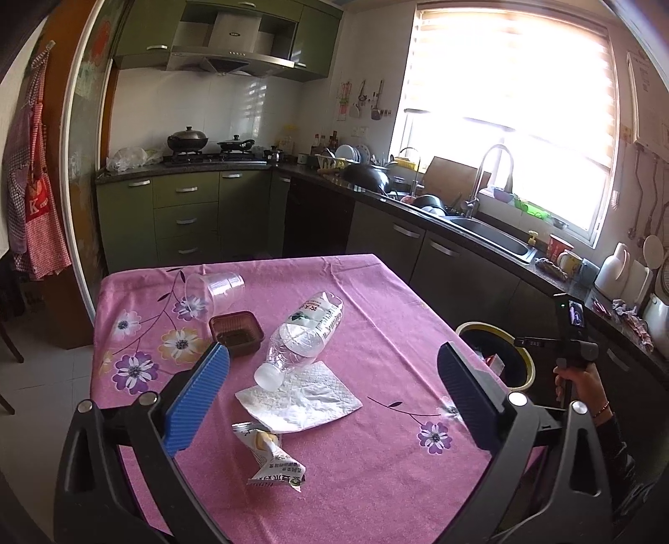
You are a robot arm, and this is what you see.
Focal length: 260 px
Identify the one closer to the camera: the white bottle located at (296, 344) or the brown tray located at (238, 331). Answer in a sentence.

Of the white bottle located at (296, 344) and the brown tray located at (238, 331), the one in front from the camera's view is the white bottle.

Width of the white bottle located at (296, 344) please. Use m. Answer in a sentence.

To grasp the white bottle located at (296, 344), the gripper must open about 0.061 meters.

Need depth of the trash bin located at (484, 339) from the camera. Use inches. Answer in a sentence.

Seen from the camera, the trash bin located at (484, 339) lies at a depth of 22.3 inches.

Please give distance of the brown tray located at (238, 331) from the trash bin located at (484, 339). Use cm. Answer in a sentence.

The brown tray located at (238, 331) and the trash bin located at (484, 339) are 57.7 centimeters apart.

